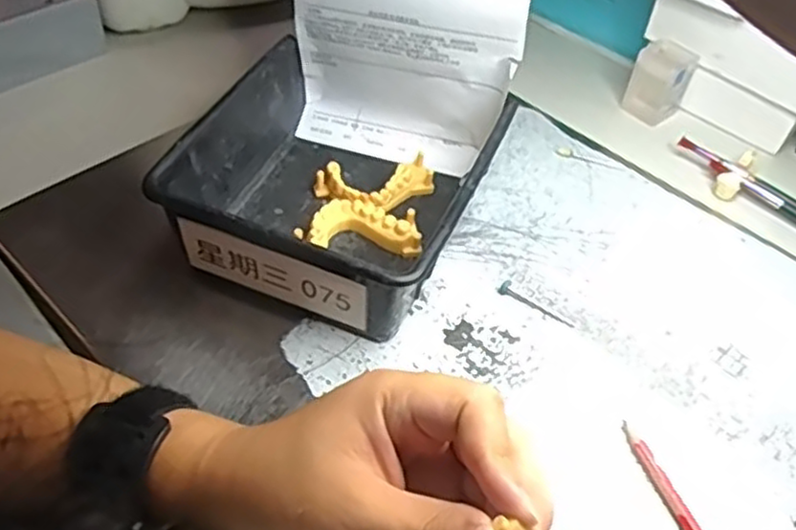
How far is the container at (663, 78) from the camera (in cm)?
55.8
